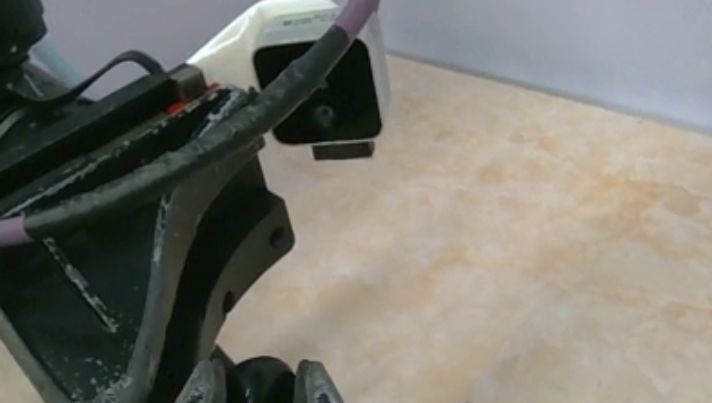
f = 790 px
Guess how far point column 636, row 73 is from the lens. roughly 26.6 inches
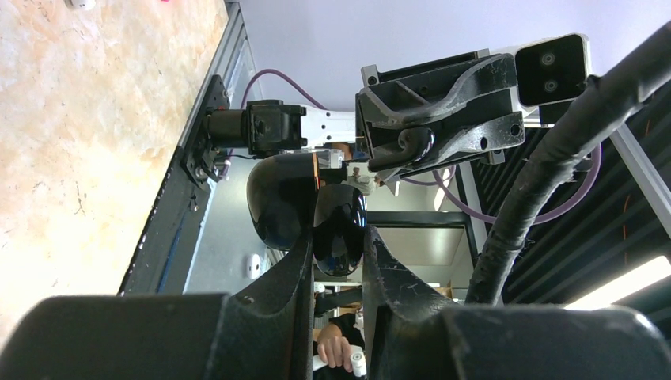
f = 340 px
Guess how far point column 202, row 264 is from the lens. roughly 21.0 inches
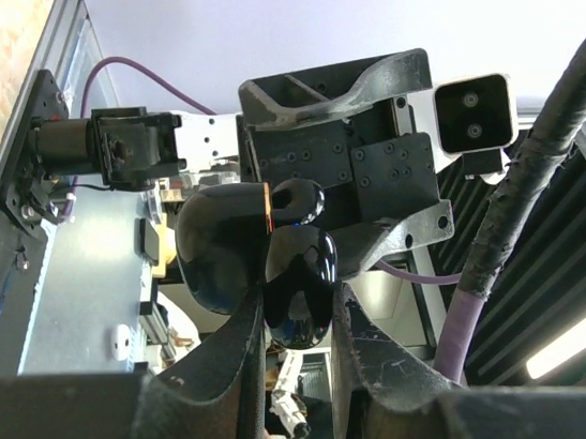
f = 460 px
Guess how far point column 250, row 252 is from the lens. roughly 5.4 inches
